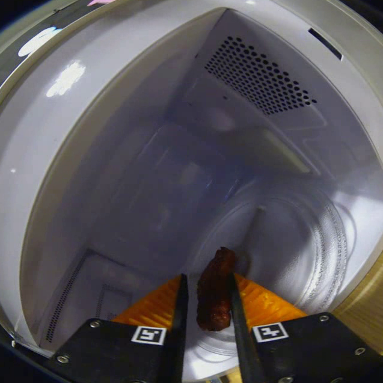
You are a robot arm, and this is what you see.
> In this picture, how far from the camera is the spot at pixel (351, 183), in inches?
It's 5.1 inches away.
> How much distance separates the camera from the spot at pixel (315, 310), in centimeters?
The camera is 10.6 centimeters from the spot at pixel (315, 310).
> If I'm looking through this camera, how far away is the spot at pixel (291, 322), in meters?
0.058 meters, roughly.
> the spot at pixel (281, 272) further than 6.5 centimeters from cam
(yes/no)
yes
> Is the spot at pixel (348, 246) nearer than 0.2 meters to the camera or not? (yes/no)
yes
